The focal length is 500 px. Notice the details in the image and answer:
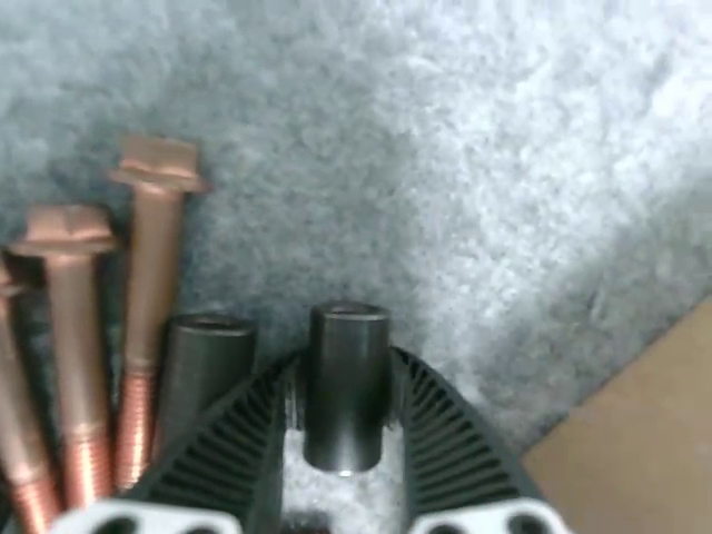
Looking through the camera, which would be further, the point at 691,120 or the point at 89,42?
the point at 691,120

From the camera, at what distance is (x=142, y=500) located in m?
0.076

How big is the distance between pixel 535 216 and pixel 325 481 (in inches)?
3.98

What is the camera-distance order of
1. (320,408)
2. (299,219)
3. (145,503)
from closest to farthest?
(145,503) → (320,408) → (299,219)

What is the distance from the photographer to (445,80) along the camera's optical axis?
13.8 centimetres

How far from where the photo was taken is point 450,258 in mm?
146

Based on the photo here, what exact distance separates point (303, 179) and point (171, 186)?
34mm

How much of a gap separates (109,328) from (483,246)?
0.107 m

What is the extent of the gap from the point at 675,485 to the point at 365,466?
3.03 inches

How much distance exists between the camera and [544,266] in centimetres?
15.1

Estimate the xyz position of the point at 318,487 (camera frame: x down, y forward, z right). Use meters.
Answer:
(0.066, 0.152, -0.015)

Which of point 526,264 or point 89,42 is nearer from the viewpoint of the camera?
point 89,42

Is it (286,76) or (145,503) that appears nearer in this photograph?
(145,503)

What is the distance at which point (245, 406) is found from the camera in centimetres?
10.1

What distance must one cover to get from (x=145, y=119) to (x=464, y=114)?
8.5 cm

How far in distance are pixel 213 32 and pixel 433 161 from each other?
2.60 inches

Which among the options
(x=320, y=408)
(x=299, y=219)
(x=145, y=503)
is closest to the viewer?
(x=145, y=503)

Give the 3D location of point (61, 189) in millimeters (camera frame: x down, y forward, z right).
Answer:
(-20, 129, -79)

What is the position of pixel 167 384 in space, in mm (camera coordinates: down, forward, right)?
(28, 120, -48)

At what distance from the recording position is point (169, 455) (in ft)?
0.282

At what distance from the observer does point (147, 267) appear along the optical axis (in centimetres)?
12.2

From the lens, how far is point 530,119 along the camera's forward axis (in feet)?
0.469

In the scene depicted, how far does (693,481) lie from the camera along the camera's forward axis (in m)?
0.121
